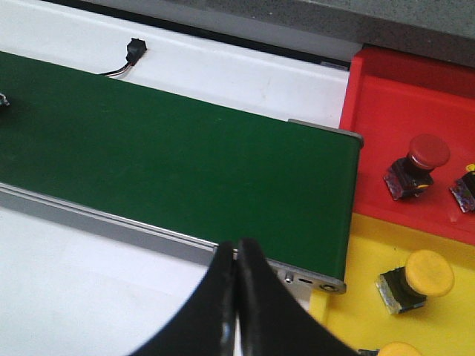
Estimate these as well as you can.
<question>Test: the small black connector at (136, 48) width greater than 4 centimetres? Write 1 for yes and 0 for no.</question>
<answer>0</answer>
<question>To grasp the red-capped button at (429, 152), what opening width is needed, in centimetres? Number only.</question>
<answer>3.6</answer>
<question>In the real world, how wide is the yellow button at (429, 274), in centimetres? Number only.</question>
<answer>3.7</answer>
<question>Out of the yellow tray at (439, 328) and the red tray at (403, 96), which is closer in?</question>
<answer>yellow tray</answer>
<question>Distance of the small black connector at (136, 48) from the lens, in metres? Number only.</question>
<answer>0.519</answer>
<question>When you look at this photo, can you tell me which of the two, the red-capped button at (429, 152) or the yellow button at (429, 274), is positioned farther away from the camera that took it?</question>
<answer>red-capped button</answer>
